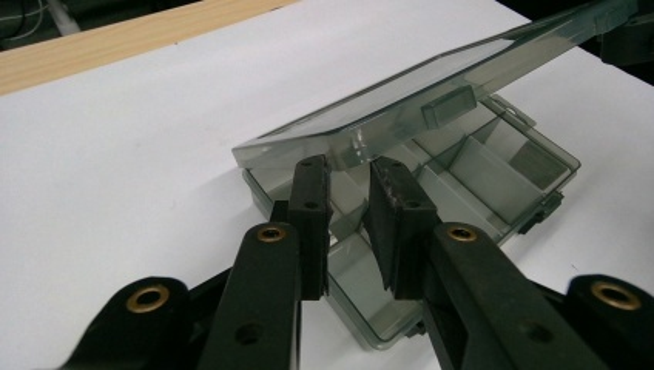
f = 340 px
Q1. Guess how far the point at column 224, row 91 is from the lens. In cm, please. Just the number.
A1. 30.1

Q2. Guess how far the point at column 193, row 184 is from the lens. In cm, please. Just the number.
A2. 24.3

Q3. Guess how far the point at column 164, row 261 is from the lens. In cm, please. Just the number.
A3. 20.9

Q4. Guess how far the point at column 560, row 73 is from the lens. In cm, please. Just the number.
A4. 36.8

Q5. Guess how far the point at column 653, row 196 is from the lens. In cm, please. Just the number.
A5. 27.8

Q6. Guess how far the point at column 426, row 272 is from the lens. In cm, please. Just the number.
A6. 8.2

